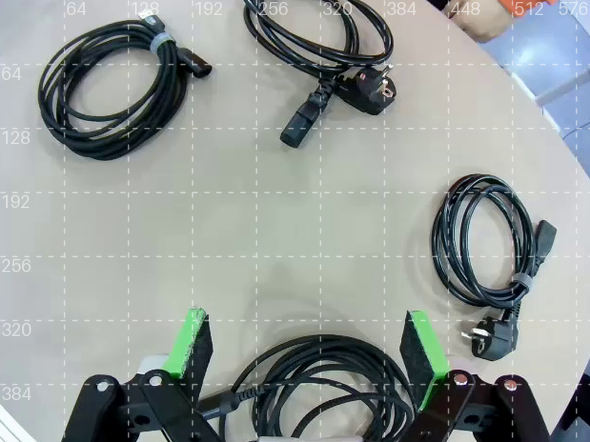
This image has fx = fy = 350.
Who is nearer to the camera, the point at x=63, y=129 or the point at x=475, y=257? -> The point at x=63, y=129
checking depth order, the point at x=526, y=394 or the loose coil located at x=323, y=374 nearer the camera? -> The point at x=526, y=394
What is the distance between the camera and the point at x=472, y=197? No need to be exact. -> 291 mm
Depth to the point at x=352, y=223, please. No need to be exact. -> 268 mm
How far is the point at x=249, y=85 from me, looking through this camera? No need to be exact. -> 269 mm
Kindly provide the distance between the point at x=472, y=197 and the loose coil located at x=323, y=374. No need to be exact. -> 203 mm
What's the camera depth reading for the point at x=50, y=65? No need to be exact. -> 219 mm
